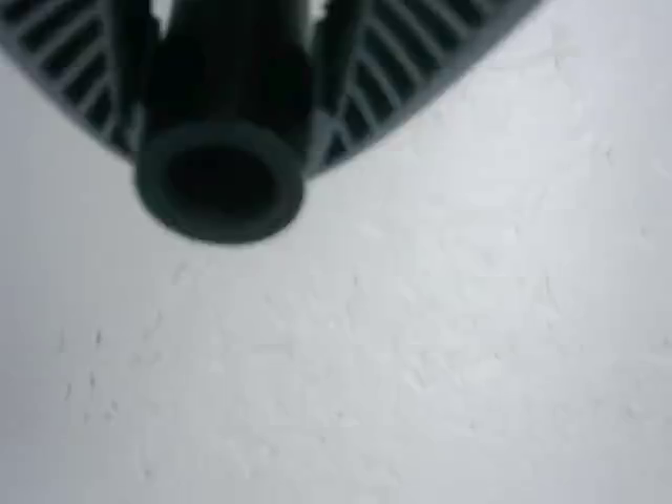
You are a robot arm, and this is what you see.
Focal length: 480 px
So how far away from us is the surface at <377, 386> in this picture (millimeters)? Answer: 251
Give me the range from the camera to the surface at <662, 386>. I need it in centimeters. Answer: 21.9
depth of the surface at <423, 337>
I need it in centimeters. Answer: 25.1
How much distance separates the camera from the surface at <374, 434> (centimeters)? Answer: 24.6
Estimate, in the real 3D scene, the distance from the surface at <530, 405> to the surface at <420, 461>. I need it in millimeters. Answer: 60
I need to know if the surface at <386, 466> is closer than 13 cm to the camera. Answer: no
